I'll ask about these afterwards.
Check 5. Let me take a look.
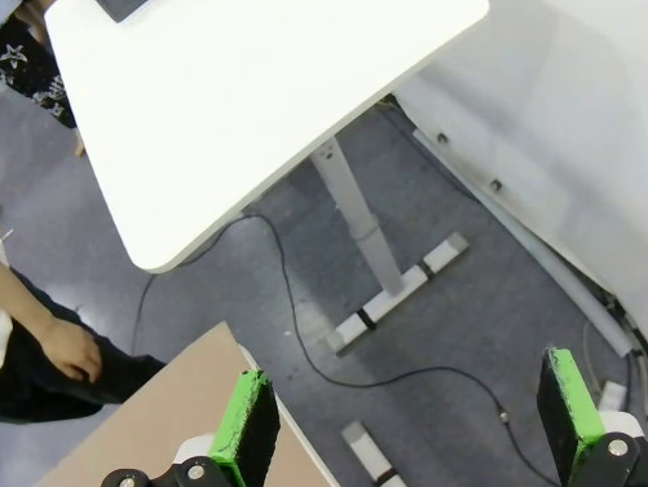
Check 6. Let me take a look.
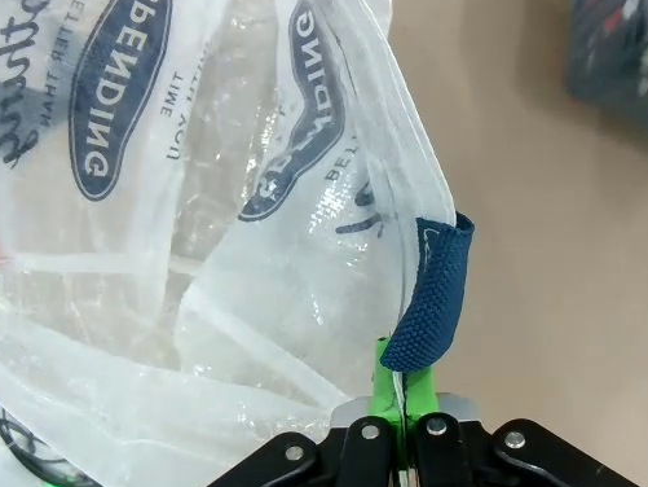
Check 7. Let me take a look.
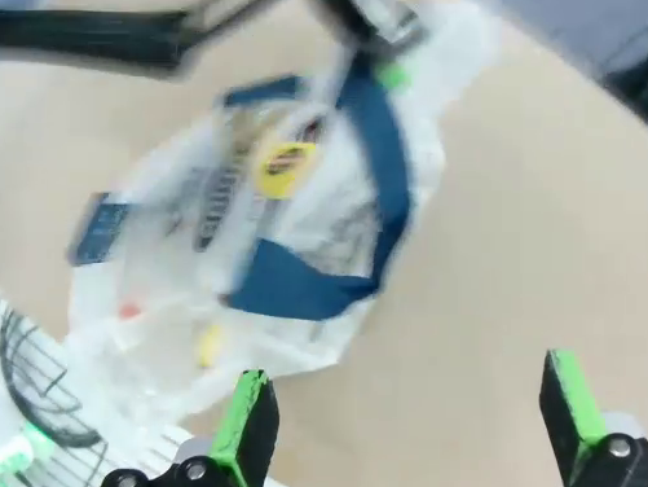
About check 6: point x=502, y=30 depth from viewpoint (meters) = 0.34
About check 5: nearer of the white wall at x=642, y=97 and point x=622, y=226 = white wall at x=642, y=97
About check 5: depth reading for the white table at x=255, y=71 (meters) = 0.62
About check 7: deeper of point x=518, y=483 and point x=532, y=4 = point x=532, y=4
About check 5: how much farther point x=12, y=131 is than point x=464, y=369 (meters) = 1.41
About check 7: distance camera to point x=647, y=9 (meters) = 1.52
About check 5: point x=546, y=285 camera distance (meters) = 1.23
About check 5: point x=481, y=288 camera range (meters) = 1.29
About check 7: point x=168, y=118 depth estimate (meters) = 0.49
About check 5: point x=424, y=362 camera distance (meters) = 1.26
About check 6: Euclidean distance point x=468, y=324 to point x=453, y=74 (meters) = 0.20
